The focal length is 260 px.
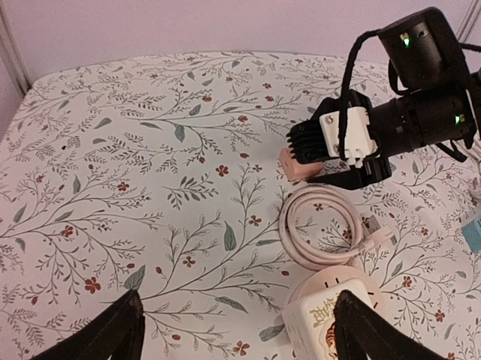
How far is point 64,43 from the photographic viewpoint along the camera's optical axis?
406 mm

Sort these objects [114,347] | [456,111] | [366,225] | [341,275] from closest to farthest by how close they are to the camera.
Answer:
[114,347], [456,111], [341,275], [366,225]

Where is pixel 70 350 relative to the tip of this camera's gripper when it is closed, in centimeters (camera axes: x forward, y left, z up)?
(-4.3, 4.7, 0.4)

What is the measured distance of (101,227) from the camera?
26.4cm

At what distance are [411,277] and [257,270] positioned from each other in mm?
200

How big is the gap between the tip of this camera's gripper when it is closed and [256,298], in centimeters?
16.1

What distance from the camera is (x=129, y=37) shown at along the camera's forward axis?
44.3 cm

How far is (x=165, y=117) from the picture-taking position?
0.376m

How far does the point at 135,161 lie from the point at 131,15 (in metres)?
0.317

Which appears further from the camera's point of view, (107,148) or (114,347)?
(107,148)

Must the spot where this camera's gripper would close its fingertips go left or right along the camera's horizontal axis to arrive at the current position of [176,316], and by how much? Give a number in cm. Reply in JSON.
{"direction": "left", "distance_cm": 6.0}

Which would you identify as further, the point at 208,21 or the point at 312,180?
the point at 208,21

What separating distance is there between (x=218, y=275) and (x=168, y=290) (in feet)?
0.176

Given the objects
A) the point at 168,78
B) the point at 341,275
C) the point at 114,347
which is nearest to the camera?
the point at 114,347

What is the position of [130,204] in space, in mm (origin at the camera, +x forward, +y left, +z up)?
(285, 128, -34)

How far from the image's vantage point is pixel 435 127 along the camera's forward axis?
0.186 meters

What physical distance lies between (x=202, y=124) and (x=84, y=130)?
0.190m

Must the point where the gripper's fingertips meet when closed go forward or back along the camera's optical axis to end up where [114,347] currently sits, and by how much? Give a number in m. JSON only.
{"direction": "back", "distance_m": 0.026}

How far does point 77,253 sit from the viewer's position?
0.241 meters

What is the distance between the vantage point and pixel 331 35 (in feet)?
1.685

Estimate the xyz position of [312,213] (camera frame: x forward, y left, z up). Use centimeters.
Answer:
(30.0, -9.1, -4.5)

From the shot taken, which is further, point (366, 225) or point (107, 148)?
point (107, 148)

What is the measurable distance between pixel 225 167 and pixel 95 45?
1.316 ft

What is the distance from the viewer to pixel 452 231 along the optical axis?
11.69 inches

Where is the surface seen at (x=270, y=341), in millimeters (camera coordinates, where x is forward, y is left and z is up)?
(212, -31, -159)

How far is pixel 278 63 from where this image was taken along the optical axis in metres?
0.504

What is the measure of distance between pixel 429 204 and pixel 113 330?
0.426 m
